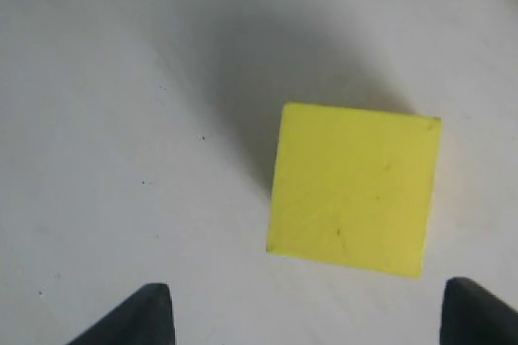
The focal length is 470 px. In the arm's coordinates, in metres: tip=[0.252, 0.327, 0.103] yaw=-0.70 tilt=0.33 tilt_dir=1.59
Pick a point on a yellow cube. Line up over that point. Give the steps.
Yellow cube: pixel (350, 188)
Spot straight below the gripper: (339, 257)
Offset right in the picture ≈ 0.003 m
Offset up in the picture ≈ 0.026 m
Picture right, in the arm's axes = (cos(yaw), sin(yaw)) = (cos(-0.70), sin(-0.70)) = (0.765, -0.644)
Picture up, in the arm's axes = (-sin(yaw), cos(yaw)) = (0.644, 0.765)
Move = offset right × picture right + offset up × picture up = 0.003 × (0.765, -0.644) + 0.026 × (0.644, 0.765) = (0.019, 0.018) m
Goal = tip + move = (0.252, 0.327) + (0.019, 0.018) = (0.271, 0.345) m
Length of the move = √(0.019² + 0.018²) = 0.026 m
Lined up to begin with (within 0.02 m)? 0.026 ≥ 0.02, so no
